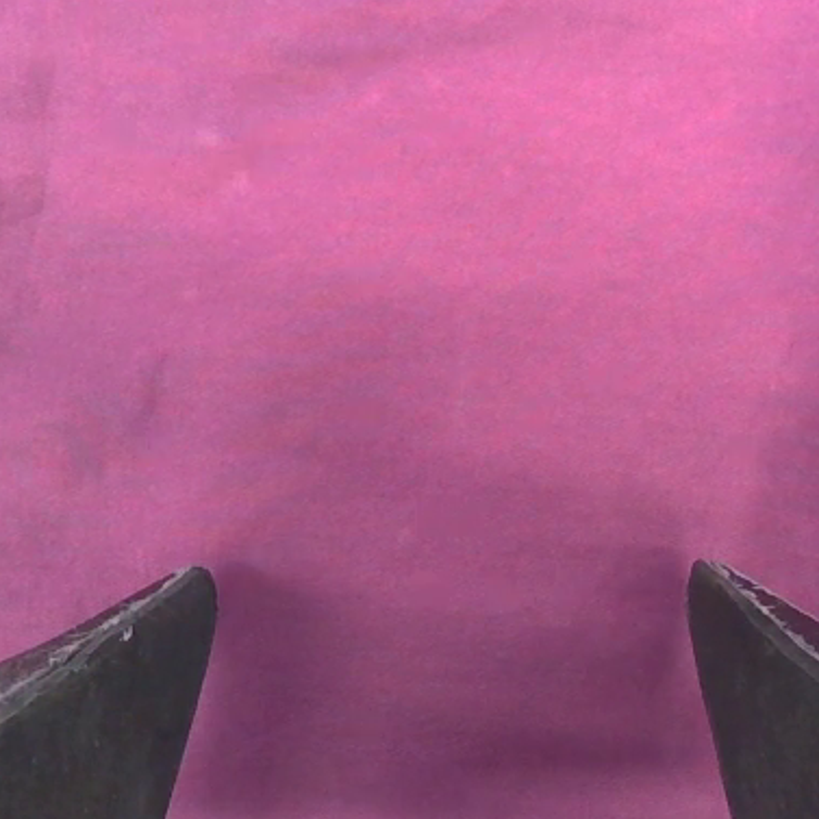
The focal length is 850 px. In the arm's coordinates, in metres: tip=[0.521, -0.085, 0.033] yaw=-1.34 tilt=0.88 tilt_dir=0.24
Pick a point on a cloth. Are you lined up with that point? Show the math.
Cloth: pixel (444, 274)
Spot straight below the gripper: (455, 569)
Gap right in the image ≈ -0.002 m
Gap up in the image ≈ 0.056 m
Image right, in the arm's axes = (cos(yaw), sin(yaw)) = (cos(-1.34), sin(-1.34)) = (0.229, -0.973)
Image up, in the arm's axes = (-sin(yaw), cos(yaw)) = (0.973, 0.229)
Move = gap right * image right + gap up * image up = -0.002 * (0.229, -0.973) + 0.056 * (0.973, 0.229) = (0.054, 0.015) m
Goal = tip + move = (0.521, -0.085) + (0.054, 0.015) = (0.575, -0.070) m
Distance to move = sqrt(0.054^2 + 0.015^2) = 0.056 m
Lined up (within 0.02 m)? 0.056 >= 0.02, so no
